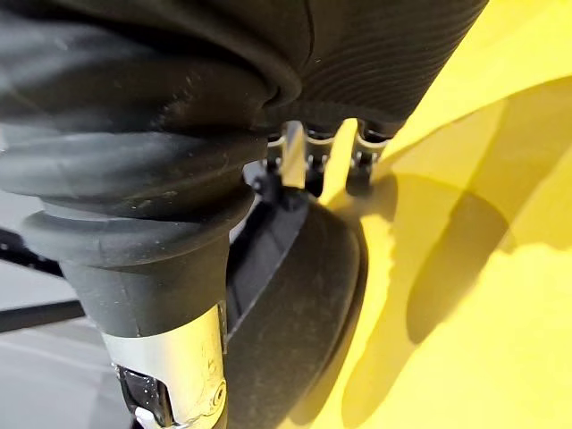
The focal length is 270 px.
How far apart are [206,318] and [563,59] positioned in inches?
7.78

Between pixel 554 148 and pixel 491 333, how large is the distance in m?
0.09

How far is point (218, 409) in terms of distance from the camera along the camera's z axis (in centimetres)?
9.7

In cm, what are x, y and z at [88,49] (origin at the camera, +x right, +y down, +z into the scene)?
(-2.8, -2.6, 3.9)

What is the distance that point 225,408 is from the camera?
0.334 ft

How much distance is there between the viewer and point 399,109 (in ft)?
0.31

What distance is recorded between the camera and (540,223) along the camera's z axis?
11.8 cm

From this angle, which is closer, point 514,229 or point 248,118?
point 248,118

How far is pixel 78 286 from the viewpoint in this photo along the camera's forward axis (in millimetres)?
66

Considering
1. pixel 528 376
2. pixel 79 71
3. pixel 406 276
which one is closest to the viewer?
pixel 79 71

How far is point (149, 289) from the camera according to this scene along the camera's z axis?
6.6cm

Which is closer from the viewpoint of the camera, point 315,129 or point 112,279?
point 112,279

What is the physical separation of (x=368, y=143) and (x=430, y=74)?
5.2 centimetres

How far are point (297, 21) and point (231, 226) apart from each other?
4.7 centimetres

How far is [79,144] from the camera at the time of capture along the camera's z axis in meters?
0.05

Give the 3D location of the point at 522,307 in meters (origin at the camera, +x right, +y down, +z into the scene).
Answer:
(0.105, 0.036, 0.115)

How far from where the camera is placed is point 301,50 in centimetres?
6.1

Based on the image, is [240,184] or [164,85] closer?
[164,85]

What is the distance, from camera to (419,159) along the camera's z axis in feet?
0.58

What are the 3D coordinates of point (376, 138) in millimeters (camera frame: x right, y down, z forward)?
(46, -40, 126)

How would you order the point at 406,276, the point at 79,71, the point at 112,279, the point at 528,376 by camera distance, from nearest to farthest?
the point at 79,71 → the point at 112,279 → the point at 528,376 → the point at 406,276

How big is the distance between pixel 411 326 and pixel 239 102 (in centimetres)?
15.0

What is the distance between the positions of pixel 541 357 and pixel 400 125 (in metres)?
0.11
